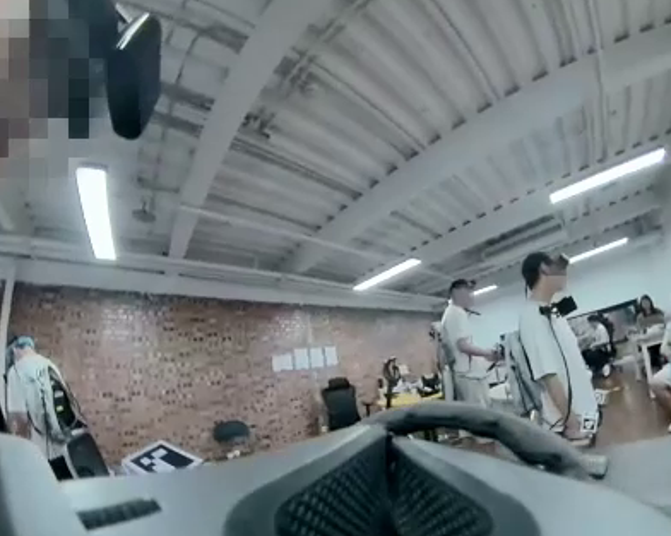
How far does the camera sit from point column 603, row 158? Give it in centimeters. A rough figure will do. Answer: 182 centimeters.
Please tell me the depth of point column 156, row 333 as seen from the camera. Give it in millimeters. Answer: 2673 millimeters.
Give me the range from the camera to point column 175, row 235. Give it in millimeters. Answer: 2315 millimeters.
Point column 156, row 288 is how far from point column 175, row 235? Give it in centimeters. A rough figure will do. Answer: 93 centimeters.
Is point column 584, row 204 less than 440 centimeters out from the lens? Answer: Yes.
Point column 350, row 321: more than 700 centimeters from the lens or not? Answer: No.
